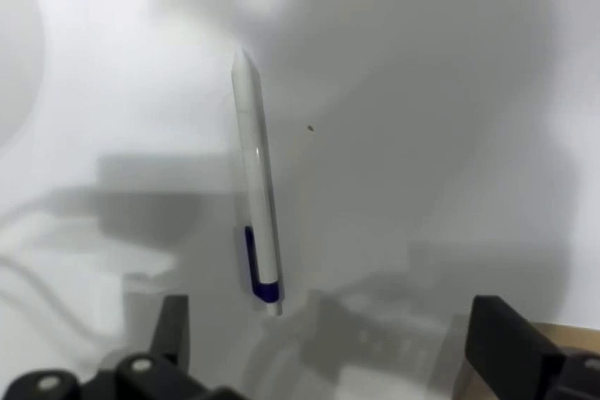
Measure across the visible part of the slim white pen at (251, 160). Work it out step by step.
Physical size ≈ 14.3 cm
Edges: (241, 50), (267, 313)
Apparent size = sqrt((267 - 241)^2 + (313 - 50)^2) = 264 px
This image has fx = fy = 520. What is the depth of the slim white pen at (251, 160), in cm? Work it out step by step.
Distance = focal length * physical size / apparent size = 520 * 14.3 / 264 = 28.2 cm
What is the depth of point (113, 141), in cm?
26.7
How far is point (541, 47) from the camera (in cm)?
26.7
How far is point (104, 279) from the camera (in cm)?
29.2
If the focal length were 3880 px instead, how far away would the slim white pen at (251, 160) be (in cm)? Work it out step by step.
Distance = focal length * physical size / apparent size = 3880 * 14.3 / 264 = 210.2 cm
